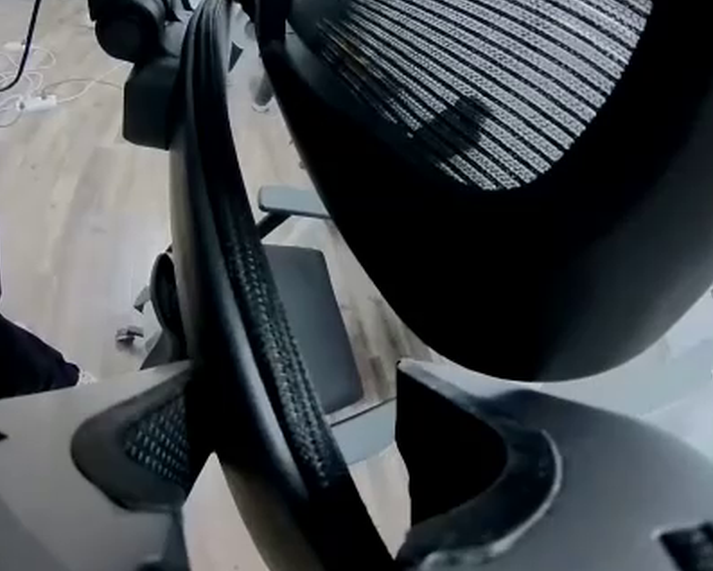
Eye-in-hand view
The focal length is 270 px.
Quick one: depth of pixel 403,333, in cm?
Roughly 175.3 centimeters from the viewpoint.
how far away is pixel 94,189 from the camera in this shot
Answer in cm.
Approximately 75.4 centimeters.
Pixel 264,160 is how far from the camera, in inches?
Roughly 63.9 inches from the viewpoint.
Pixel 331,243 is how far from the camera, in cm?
About 169.5 centimeters.
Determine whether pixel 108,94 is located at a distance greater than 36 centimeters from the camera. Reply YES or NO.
YES
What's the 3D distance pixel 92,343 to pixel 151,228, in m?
Roughly 0.508 meters.
